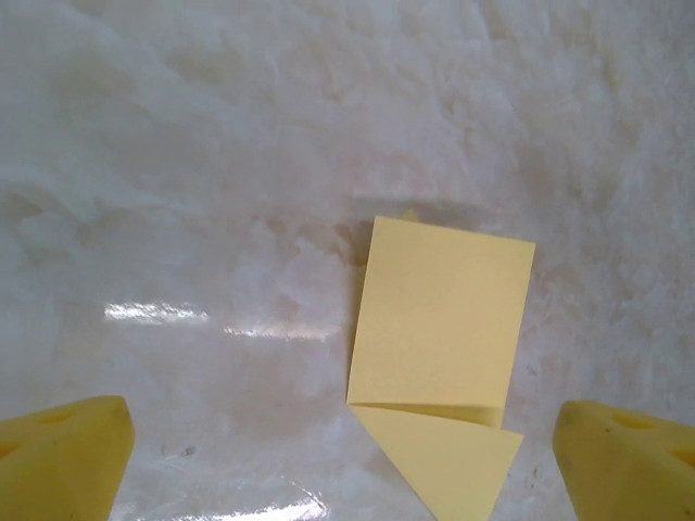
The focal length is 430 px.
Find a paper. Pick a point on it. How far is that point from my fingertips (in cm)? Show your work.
Where the fingertips would meet: at (344, 420), depth ≈ 9.4 cm
Paper: at (445, 288), depth ≈ 22.0 cm
Ahead = object depth − fingertip depth = 22.0 − 9.4 = 12.6 cm
Right of the fingertips ≈ 5.3 cm
Down from the fingertips ≈ -2.2 cm
Straight-line distance = √(ahead² + right² + down²) = √(12.6² + 5.3² + (-2.2)²) = 13.8 cm
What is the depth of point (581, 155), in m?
0.350
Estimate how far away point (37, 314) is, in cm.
14.8
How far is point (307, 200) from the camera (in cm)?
20.8
